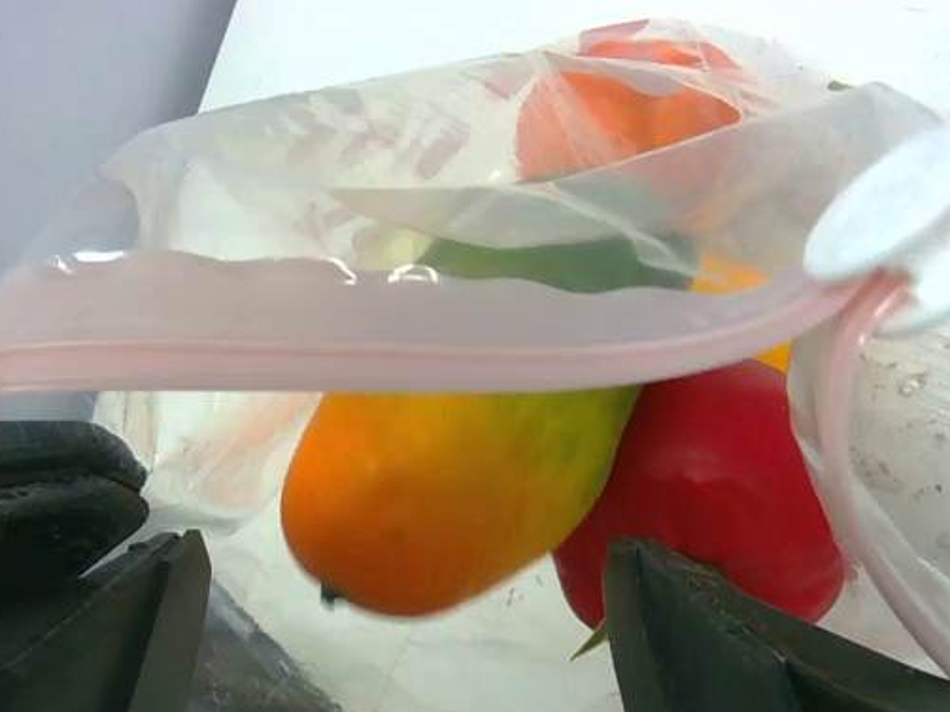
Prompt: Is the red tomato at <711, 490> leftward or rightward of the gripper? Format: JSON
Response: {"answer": "right"}

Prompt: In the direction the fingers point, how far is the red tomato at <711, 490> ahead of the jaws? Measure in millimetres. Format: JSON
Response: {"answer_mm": 30}

